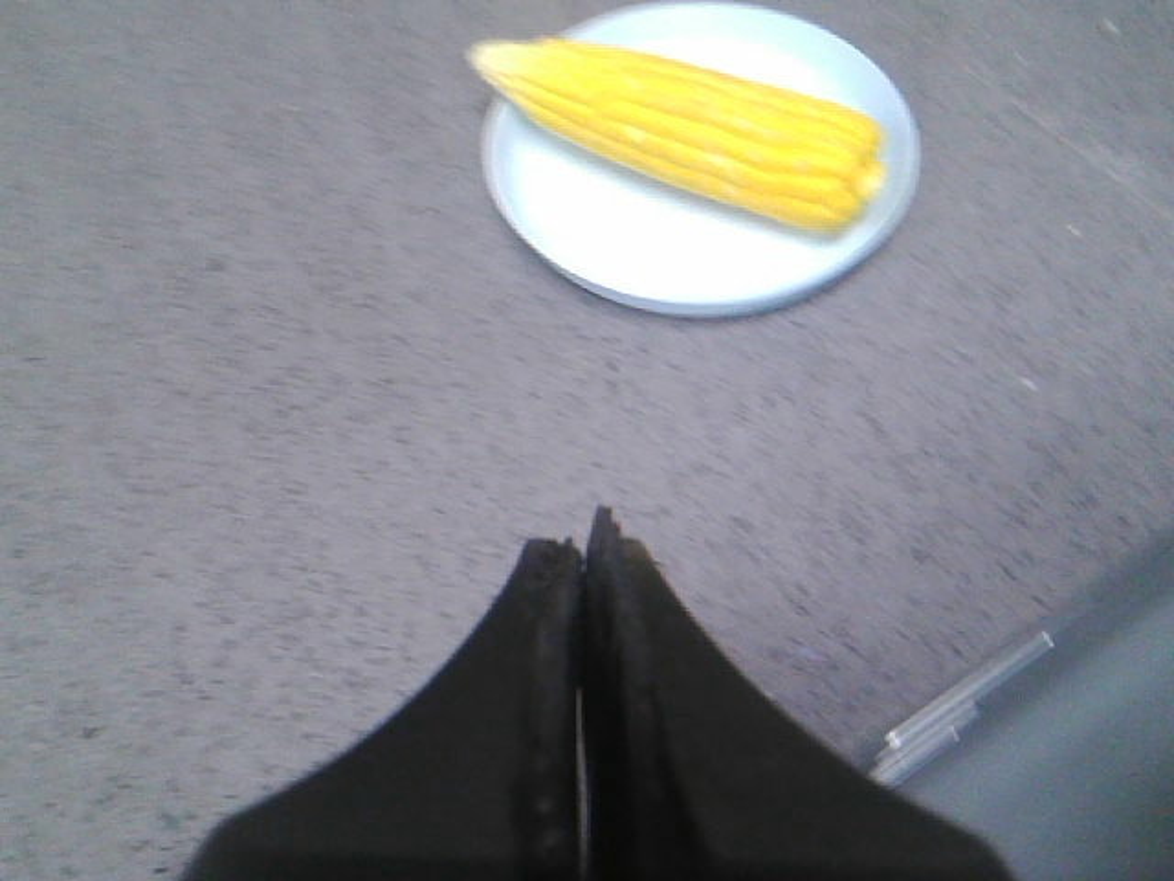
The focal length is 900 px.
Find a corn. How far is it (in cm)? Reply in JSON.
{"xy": [780, 155], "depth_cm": 35.2}
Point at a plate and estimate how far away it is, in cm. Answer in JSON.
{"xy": [642, 243], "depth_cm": 38.2}
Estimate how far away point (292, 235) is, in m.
0.405
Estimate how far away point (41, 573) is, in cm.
32.1
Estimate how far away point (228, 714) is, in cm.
28.9
